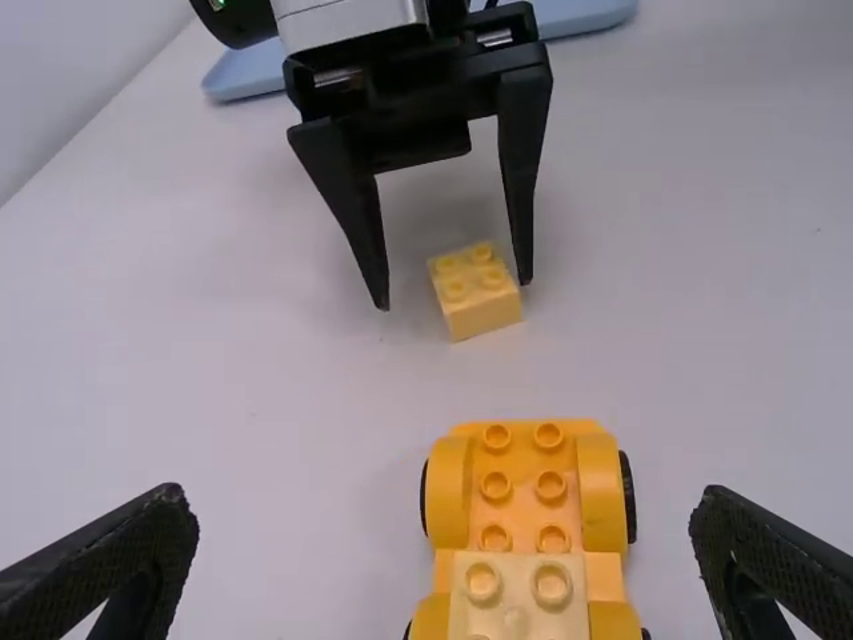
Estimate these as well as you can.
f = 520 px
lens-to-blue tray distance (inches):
18.5
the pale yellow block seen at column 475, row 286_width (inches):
1.2
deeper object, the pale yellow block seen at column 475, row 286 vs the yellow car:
pale yellow block
